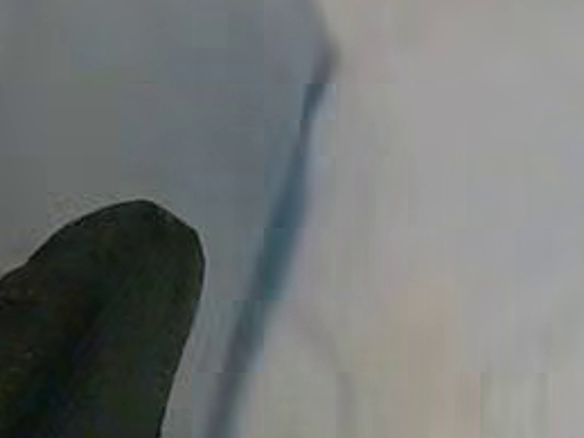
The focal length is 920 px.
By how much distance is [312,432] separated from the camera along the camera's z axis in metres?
0.300

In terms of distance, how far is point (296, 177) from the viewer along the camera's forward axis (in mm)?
401

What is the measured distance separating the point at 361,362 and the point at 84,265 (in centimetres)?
24.2

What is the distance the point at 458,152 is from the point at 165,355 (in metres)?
0.323

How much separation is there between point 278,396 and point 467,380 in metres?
0.064

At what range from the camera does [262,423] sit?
1.002 ft

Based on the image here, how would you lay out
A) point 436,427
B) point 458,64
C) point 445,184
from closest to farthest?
point 436,427 < point 445,184 < point 458,64

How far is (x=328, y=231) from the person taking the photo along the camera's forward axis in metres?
0.371

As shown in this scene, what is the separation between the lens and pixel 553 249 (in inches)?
13.68

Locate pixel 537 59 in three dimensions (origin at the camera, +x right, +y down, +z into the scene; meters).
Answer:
(0.127, -0.082, 0.463)

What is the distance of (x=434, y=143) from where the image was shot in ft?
1.347

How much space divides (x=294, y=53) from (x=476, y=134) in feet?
0.308

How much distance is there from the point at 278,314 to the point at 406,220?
0.069m

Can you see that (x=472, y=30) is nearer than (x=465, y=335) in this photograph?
No

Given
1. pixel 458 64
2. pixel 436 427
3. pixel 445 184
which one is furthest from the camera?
pixel 458 64

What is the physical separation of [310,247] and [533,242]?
0.088m

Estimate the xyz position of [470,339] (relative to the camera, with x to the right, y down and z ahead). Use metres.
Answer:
(0.063, 0.043, 0.318)

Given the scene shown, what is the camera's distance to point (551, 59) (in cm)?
46.2

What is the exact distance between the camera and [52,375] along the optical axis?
71 mm

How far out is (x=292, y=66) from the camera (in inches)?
16.80

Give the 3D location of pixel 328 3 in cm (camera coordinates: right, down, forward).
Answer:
(2.2, -12.4, 52.8)

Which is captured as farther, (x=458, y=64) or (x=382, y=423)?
(x=458, y=64)

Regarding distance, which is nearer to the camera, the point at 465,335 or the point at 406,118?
the point at 465,335
